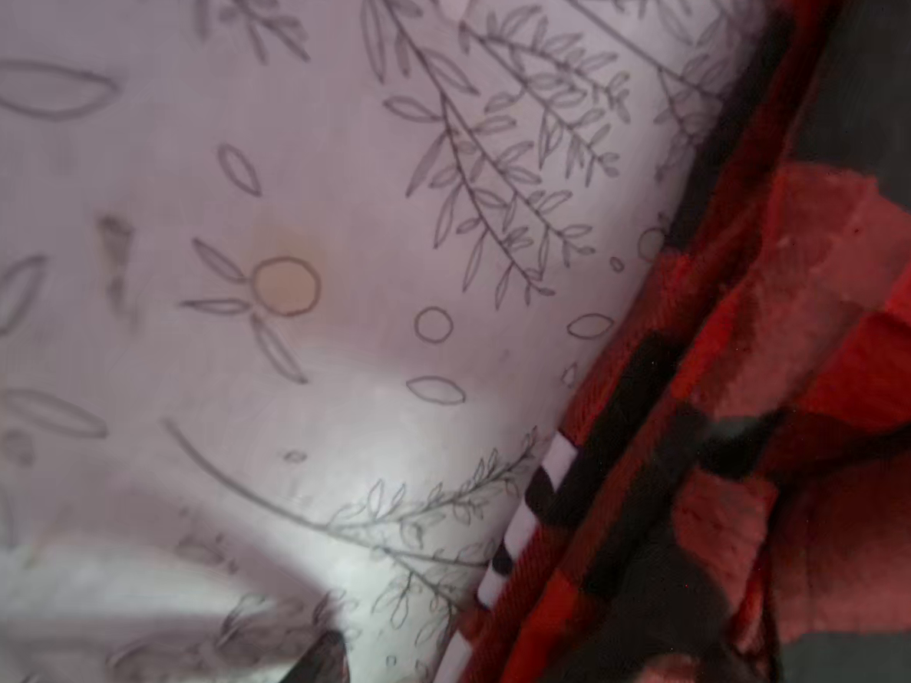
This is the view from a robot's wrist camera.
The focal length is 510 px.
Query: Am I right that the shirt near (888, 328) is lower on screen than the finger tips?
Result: No
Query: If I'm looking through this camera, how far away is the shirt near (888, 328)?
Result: ~95 mm
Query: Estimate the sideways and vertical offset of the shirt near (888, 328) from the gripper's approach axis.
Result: Right by 67 mm, up by 50 mm
